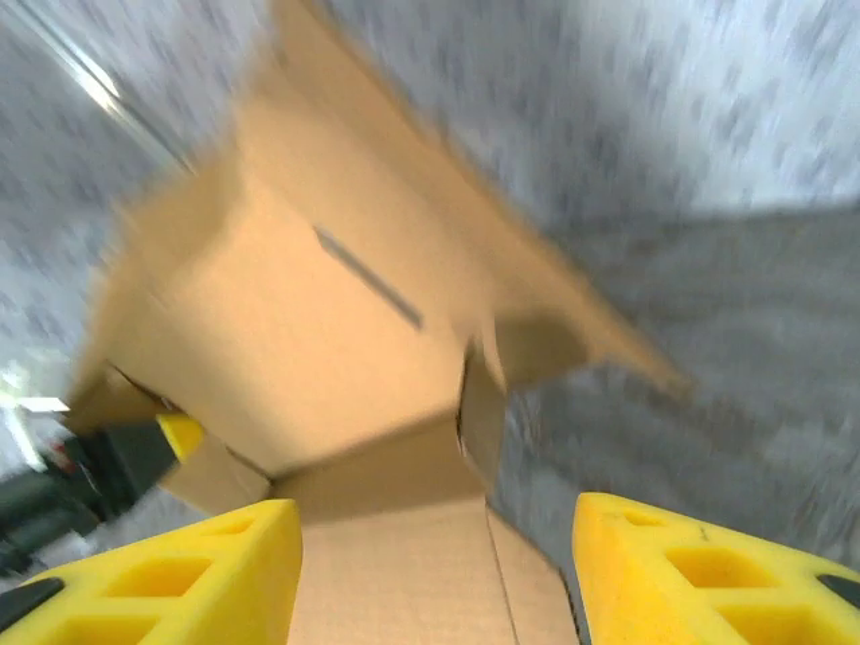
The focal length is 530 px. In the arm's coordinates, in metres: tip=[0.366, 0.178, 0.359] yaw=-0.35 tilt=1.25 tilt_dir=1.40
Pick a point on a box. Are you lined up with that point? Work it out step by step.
Box: at (311, 324)
Where the gripper would land, going straight down: below the image
Offset right in the image ~ -0.095 m
Offset up in the image ~ 0.137 m
Image right, in the arm's axes = (cos(yaw), sin(yaw)) = (cos(-0.35), sin(-0.35)) = (0.939, -0.343)
Image up, in the arm's axes = (-sin(yaw), cos(yaw)) = (0.343, 0.939)
Move = offset right * image right + offset up * image up = -0.095 * (0.939, -0.343) + 0.137 * (0.343, 0.939) = (-0.042, 0.161) m
New position = tip + move = (0.366, 0.178) + (-0.042, 0.161) = (0.324, 0.339) m
Distance to move = sqrt((-0.042)**2 + 0.161**2) = 0.166 m
Lined up (within 0.02 m)? 0.166 >= 0.02, so no
